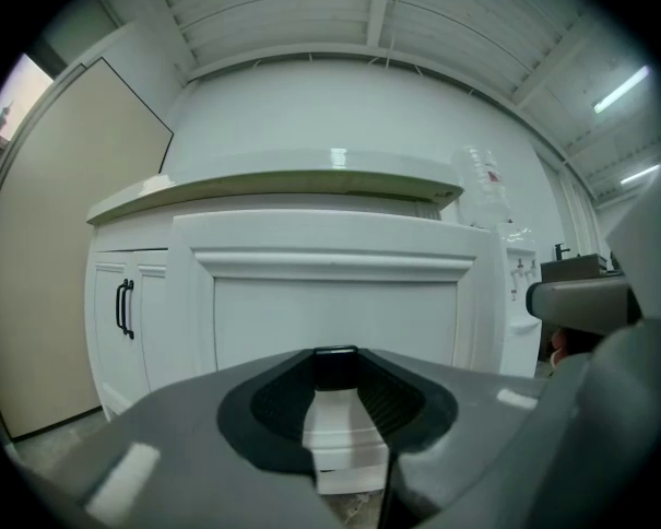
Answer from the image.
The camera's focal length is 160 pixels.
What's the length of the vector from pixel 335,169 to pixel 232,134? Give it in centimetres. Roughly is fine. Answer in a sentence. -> They're about 117 cm apart.
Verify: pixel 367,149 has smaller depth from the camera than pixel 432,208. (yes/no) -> no
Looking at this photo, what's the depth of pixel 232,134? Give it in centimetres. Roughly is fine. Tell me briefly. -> 84 cm.
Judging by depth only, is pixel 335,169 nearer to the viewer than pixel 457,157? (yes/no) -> yes
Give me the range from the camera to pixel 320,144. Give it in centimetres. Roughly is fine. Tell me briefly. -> 81 cm.
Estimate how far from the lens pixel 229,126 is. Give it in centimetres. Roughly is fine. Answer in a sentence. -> The camera is 85 cm from pixel 229,126.
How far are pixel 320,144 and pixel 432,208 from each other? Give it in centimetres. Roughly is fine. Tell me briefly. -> 83 cm or so.
